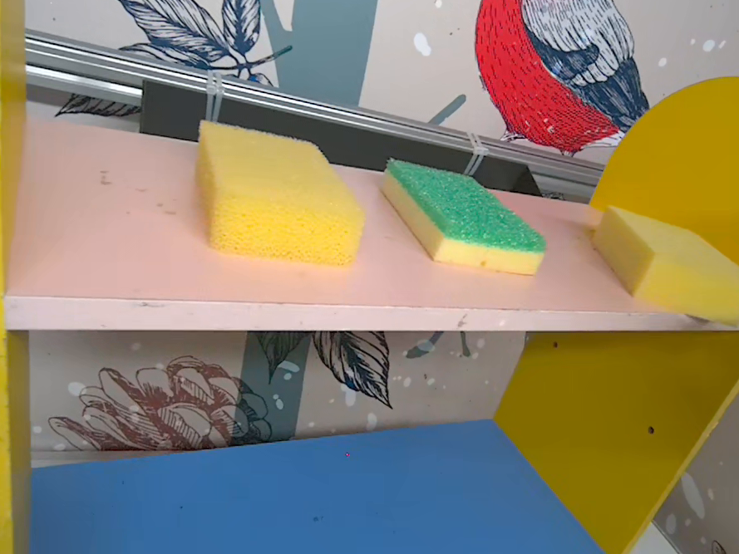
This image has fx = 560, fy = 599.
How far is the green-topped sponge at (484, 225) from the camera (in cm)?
34.0
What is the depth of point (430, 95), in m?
0.62
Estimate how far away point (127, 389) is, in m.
0.68
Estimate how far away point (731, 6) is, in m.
0.66
